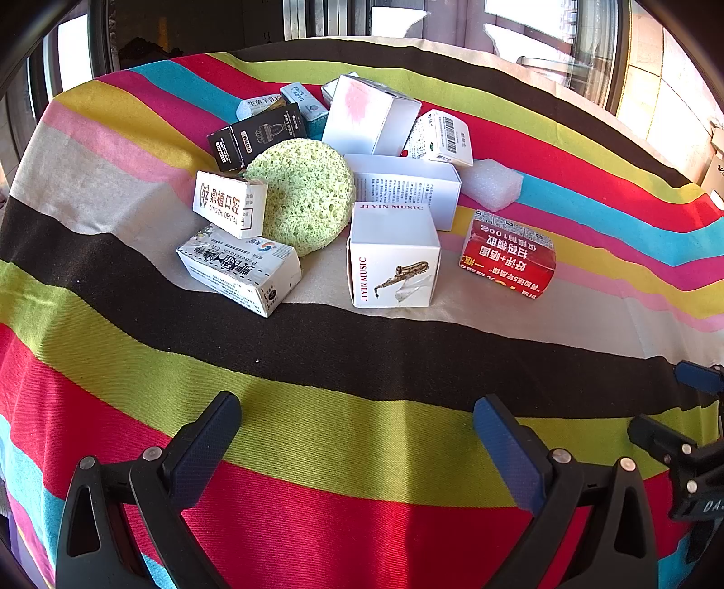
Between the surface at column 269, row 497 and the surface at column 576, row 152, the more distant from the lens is the surface at column 576, row 152.
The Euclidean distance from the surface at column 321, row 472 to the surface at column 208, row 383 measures 7cm.
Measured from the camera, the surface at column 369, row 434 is 10cm away.
